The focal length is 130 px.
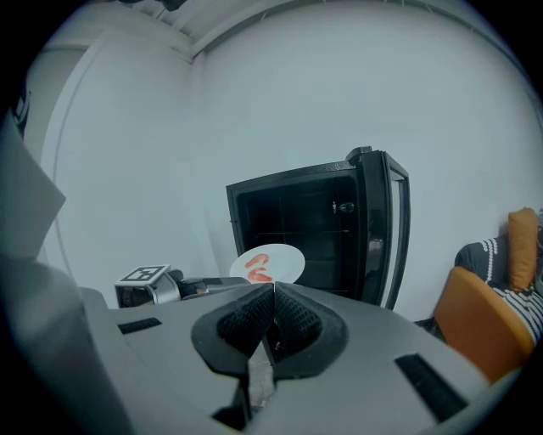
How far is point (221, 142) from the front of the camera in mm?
766

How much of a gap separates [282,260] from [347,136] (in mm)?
641

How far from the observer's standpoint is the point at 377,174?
19.2 cm

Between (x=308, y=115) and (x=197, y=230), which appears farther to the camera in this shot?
(x=197, y=230)

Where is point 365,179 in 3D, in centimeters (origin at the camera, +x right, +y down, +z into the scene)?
(17.6, -7.2, 20.9)

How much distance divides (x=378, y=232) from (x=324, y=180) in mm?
167

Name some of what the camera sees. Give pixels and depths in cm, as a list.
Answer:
- open fridge (314, 229): 61.6 cm
- plate (273, 258): 28.6 cm

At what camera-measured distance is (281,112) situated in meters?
0.606

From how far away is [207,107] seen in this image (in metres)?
0.760

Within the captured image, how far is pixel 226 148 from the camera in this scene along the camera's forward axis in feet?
2.501

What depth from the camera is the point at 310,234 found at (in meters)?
0.626

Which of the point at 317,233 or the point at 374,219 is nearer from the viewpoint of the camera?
the point at 374,219

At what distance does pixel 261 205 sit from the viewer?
0.505 metres

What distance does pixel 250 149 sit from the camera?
2.322 ft

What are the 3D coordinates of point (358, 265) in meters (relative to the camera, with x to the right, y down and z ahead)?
(0.210, 0.118, 0.271)

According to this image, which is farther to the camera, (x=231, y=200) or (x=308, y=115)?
(x=308, y=115)

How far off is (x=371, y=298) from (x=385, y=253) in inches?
4.81

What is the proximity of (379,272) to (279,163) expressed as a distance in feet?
2.099
